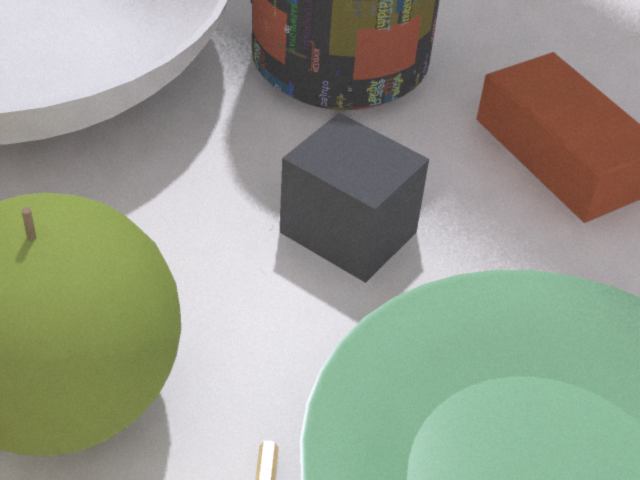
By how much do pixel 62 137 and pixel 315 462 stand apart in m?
0.190

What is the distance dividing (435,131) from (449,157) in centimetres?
1.7

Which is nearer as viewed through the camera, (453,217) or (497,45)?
(453,217)

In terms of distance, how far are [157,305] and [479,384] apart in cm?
11.2

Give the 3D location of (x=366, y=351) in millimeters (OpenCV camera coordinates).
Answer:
(15, 35, 332)

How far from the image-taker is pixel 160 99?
1.451ft

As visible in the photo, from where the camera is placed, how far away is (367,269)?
1.217 ft

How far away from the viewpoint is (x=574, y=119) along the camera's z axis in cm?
40.7

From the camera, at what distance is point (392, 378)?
13.08 inches

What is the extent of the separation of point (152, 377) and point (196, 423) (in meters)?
0.040

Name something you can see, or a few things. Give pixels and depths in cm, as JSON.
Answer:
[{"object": "block", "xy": [564, 134], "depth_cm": 40.0}]

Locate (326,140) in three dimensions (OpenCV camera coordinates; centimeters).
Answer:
(0.2, -3.5, 37.3)

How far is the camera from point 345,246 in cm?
37.1

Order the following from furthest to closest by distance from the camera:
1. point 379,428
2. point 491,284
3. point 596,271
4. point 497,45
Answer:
point 497,45
point 596,271
point 491,284
point 379,428

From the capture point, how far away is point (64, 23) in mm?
470

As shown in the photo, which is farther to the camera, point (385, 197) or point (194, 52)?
point (194, 52)

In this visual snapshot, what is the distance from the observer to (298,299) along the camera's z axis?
0.369m

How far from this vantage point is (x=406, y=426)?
327 mm
